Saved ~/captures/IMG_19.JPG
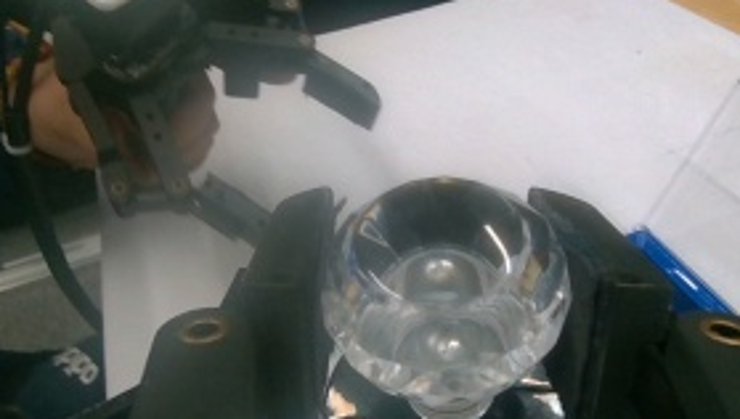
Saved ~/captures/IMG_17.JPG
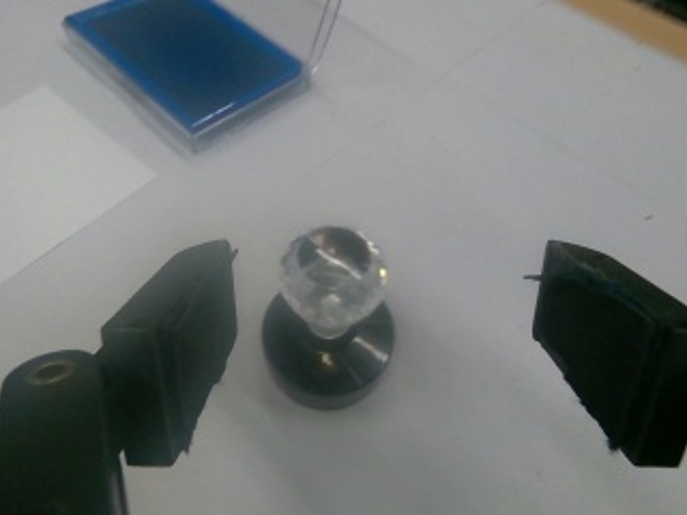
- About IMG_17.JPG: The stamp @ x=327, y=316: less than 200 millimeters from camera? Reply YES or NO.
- YES
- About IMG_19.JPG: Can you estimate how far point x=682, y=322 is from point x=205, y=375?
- Approximately 56 millimeters.
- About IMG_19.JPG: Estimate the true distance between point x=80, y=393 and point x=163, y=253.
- Roughly 89 millimeters.
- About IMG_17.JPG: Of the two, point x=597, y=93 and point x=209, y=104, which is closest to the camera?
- The nearer one is point x=209, y=104.
